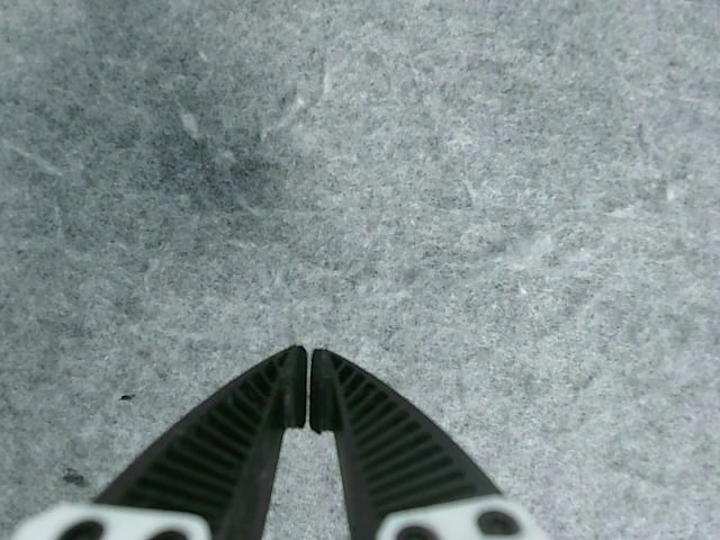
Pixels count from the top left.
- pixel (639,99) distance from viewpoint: 17.3 cm
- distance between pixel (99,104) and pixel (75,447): 12.1 cm
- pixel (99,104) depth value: 17.4 cm
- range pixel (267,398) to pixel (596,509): 14.1 cm
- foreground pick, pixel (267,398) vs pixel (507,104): pixel (267,398)
